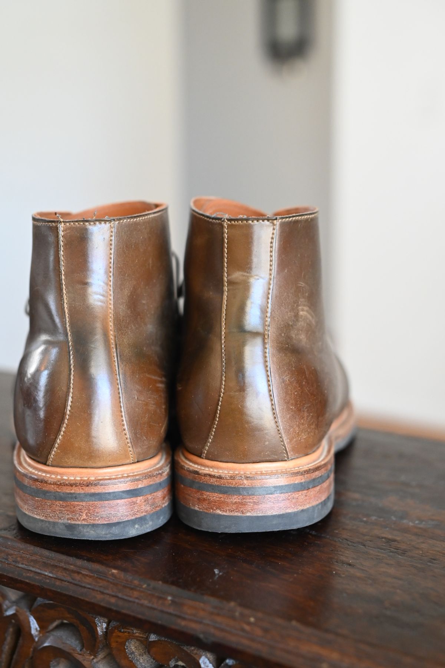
Operator: What would the rubber heel sole @ (260, 488) measure tip to tip?
Robot: 74 mm
Operator: What's the camera depth reading for the rubber heel sole @ (260, 488)?
Robot: 425 mm
Operator: Need depth of the pair of brown leather boots @ (219, 376) from the camera.
Robot: 429 mm
